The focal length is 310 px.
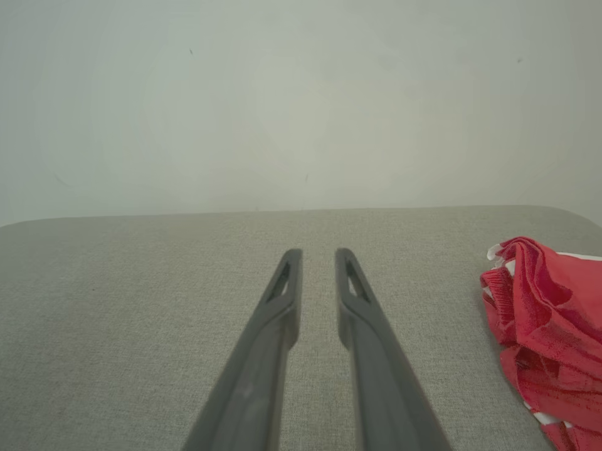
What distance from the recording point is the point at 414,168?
579 millimetres

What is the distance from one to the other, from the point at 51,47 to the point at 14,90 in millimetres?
136

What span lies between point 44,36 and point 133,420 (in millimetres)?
688

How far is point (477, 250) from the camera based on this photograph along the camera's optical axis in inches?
13.59

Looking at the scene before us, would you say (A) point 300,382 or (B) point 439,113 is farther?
(B) point 439,113

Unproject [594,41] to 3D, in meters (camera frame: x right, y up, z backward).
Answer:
(0.477, 0.302, -0.439)

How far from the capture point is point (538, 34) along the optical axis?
449 mm

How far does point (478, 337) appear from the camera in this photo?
24.0cm

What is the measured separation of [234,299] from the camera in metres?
0.31

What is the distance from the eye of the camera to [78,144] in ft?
2.16

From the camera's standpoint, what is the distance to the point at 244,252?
0.38 m

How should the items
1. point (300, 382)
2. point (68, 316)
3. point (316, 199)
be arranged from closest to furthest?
point (300, 382) → point (68, 316) → point (316, 199)

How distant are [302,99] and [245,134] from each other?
12.9 centimetres

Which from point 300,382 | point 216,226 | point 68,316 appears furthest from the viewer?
point 216,226

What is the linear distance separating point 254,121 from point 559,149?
0.57m

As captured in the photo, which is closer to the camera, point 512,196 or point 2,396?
point 2,396

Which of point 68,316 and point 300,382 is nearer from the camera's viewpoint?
point 300,382

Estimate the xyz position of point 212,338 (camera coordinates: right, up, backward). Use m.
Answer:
(-0.076, -0.098, -0.271)

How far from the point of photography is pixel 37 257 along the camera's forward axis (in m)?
0.43

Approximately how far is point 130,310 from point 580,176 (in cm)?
76.1

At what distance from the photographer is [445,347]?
9.29 inches

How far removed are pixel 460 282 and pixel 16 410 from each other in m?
0.39

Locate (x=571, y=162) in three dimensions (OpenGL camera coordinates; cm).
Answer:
(51.0, 11.9, -52.8)
